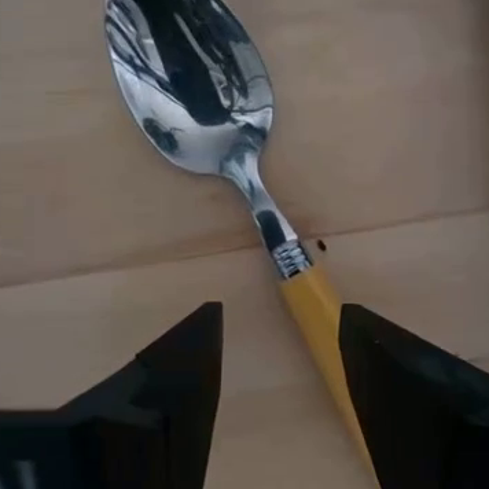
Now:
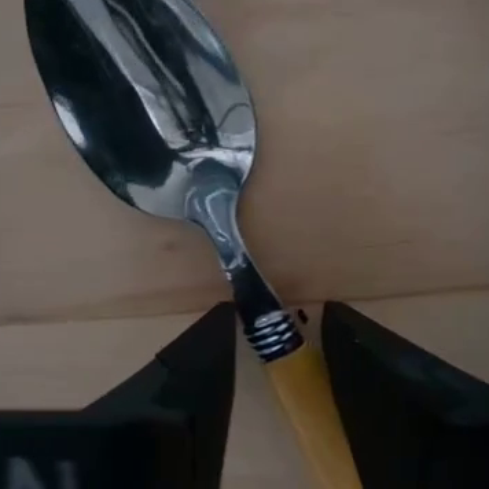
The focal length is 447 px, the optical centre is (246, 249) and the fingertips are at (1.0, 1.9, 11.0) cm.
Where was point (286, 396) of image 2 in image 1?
[296, 310]
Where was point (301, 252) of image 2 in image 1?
[314, 196]
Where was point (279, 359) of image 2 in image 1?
[293, 276]
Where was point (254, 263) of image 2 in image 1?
[276, 206]
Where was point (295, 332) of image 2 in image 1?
[307, 256]
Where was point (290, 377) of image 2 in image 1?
[300, 293]
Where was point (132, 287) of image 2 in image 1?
[180, 234]
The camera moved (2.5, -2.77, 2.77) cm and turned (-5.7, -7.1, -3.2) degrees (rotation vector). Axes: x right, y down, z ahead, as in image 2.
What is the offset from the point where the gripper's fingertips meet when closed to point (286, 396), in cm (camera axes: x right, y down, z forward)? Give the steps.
In image 1: (296, 310)
Lens distortion: small
With the camera's turn undone = (296, 310) rotated by (5.7, 7.1, 3.2) degrees = (350, 270)
Shift in y = 270 - 396 = -126 px
Pixels from centre = 270 - 249 = 21 px
Depth = (focal length · move down - pixels from centre · move ahead) / shift = (447 · (-2.77) - 21 · 2.77) / (-126) = (-1238.19 - 58.17) / (-126) = -1296.36 / (-126) = 10.3 cm
Right of the camera = (x - centre x) · depth / focal length = (286 - 246) · 10.3 / 447 = 0.9 cm
Down from the camera = (y - centre y) · depth / focal length = (396 - 249) · 10.3 / 447 = 3.4 cm
Offset = (right, down, depth) - fingertips = (0.9, 3.4, 10.3) - (1.0, 1.9, 11.0) = (-0.1, 1.5, -0.7) cm
If I closed now, would that point be between the fingertips? maybe
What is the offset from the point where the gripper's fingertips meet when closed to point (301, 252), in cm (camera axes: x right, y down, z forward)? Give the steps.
In image 1: (314, 196)
Lens distortion: small
With the camera's turn undone = (314, 196) rotated by (5.7, 7.1, 3.2) degrees = (378, 154)
Shift in y = 154 - 252 = -98 px
Pixels from centre = 154 - 249 = -95 px
Depth = (focal length · move down - pixels from centre · move ahead) / shift = (447 · (-2.77) - (-95) · 2.77) / (-98) = (-1238.19 - (-263.15)) / (-98) = -975.04 / (-98) = 9.9 cm
Right of the camera = (x - centre x) · depth / focal length = (301 - 246) · 9.9 / 447 = 1.2 cm
Down from the camera = (y - centre y) · depth / focal length = (252 - 249) · 9.9 / 447 = 0.1 cm
Offset = (right, down, depth) - fingertips = (1.2, 0.1, 9.9) - (1.0, 1.9, 11.0) = (0.2, -1.8, -1.1) cm
If I closed now, would that point be between the fingertips? no
